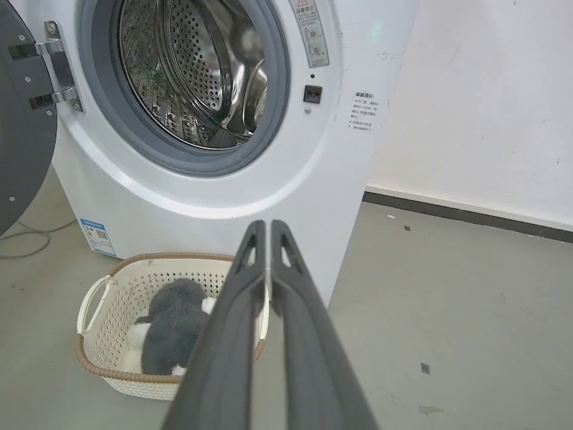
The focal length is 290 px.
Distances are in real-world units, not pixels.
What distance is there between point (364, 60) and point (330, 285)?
399 mm

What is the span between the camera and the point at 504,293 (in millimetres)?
784

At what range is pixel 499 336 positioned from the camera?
68.5 cm

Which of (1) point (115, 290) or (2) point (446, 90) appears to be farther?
(2) point (446, 90)

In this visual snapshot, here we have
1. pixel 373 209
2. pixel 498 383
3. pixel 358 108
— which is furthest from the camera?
pixel 373 209

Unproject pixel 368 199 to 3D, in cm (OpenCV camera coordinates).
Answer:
(28.1, -5.2, 103.0)

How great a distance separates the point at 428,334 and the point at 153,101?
86.4 centimetres

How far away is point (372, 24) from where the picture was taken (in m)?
0.318

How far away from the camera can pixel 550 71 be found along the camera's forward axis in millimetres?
725

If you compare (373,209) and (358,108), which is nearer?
(358,108)

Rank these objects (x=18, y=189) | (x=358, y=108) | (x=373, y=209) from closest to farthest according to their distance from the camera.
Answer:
1. (x=358, y=108)
2. (x=18, y=189)
3. (x=373, y=209)

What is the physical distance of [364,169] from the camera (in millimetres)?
419

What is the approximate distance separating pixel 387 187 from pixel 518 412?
646 mm

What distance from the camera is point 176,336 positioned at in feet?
1.530

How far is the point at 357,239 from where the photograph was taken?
0.897 meters

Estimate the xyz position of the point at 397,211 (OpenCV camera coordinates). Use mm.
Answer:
(380, -13, 1035)

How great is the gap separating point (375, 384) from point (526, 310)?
0.465 meters

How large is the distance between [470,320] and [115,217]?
84.6 cm

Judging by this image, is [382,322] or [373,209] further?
[373,209]

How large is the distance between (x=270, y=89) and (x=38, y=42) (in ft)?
1.261

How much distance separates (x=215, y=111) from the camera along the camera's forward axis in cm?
84.3

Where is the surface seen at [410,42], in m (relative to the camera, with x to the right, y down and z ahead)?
(0.312, -0.434, 0.749)

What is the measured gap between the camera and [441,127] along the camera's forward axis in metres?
0.852
